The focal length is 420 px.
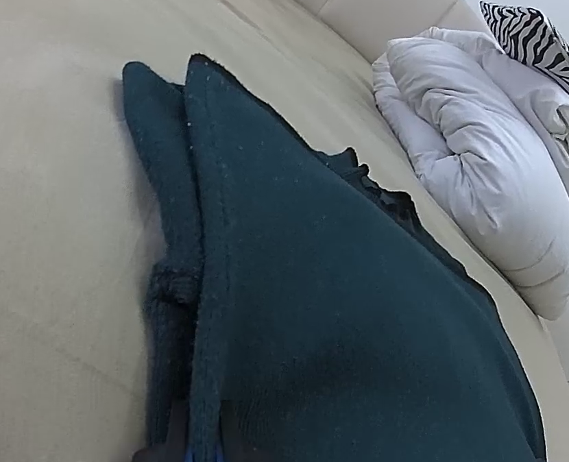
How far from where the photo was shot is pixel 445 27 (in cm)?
170.3

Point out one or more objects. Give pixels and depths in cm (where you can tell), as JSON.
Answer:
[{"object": "bundled white duvet", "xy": [493, 159], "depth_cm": 64.7}, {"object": "zebra-striped pillow", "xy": [536, 40]}, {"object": "dark teal garment", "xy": [335, 310], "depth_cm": 19.4}]

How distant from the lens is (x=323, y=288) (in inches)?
7.69

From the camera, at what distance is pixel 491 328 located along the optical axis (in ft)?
1.306

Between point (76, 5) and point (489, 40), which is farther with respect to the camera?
point (489, 40)

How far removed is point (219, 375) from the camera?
117mm

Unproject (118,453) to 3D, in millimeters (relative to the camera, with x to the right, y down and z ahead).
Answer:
(-40, 55, 87)

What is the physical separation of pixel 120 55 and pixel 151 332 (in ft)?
0.603

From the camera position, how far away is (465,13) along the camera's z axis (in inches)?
65.85

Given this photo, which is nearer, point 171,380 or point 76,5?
point 171,380

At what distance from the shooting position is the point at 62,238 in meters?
0.116

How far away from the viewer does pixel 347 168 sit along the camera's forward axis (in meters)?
0.376

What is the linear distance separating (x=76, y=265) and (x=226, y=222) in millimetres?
65

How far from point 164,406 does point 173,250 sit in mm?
58

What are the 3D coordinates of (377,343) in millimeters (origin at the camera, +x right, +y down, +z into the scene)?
(49, 56, 207)

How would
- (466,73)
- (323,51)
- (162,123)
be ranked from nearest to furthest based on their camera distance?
(162,123) → (466,73) → (323,51)

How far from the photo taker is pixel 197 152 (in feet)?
0.596

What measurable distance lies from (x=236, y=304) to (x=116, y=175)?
0.225ft
